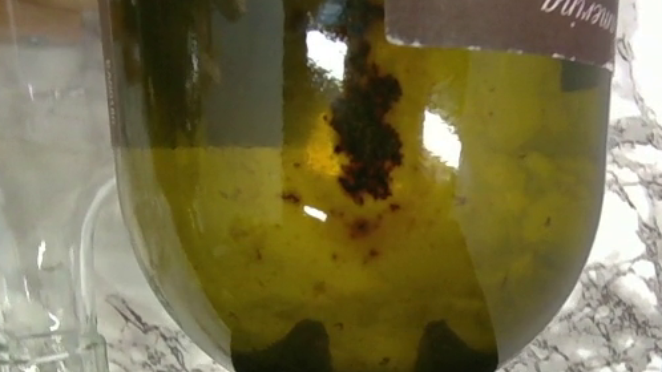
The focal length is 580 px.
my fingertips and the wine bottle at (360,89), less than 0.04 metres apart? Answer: no
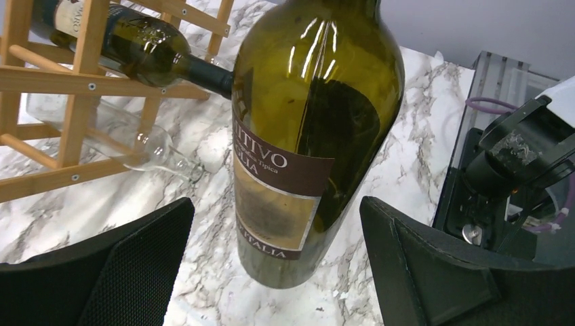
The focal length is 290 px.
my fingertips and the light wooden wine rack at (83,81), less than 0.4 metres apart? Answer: yes
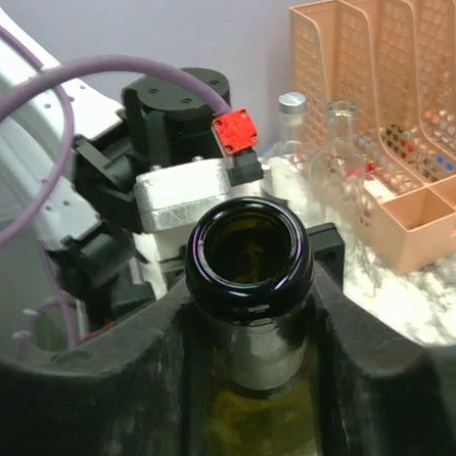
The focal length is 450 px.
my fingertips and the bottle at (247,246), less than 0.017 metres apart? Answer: no
